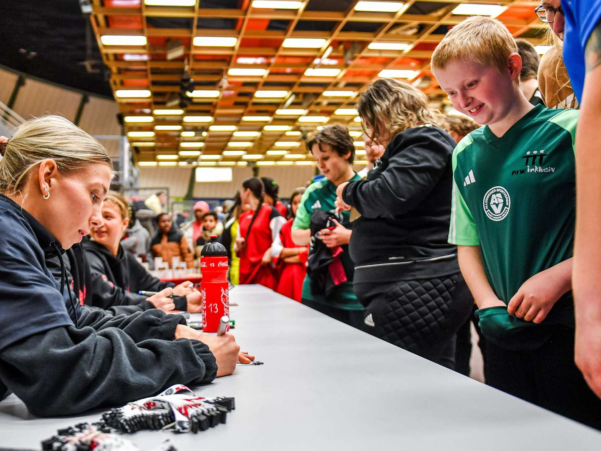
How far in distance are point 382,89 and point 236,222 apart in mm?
2595

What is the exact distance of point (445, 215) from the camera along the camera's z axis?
178 cm

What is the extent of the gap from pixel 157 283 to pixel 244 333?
6.22ft

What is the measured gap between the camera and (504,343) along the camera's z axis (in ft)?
3.73

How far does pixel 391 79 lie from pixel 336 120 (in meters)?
11.1

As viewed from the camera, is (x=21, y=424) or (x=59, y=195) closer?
(x=21, y=424)

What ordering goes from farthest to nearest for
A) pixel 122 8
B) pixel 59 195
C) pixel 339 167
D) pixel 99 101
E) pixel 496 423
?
pixel 99 101 > pixel 122 8 > pixel 339 167 > pixel 59 195 > pixel 496 423

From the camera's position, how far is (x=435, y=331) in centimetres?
165

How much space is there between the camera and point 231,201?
1396 centimetres

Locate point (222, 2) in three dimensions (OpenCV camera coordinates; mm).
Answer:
(-975, -2787, 6474)

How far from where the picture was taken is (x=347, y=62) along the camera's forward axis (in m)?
8.22

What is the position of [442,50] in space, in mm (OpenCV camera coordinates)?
(339, -418, 1264)

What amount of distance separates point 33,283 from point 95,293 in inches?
60.8

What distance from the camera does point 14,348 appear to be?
0.75 meters

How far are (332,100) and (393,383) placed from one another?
1043 centimetres

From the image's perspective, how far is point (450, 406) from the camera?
76cm

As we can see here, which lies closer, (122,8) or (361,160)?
(122,8)

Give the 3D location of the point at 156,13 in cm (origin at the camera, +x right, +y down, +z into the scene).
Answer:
(-180, -265, 643)

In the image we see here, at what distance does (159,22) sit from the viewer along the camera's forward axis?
684 centimetres

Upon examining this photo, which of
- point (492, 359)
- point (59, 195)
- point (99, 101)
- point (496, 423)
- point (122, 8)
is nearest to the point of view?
point (496, 423)

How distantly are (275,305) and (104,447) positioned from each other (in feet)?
4.73

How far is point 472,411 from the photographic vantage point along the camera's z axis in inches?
29.2
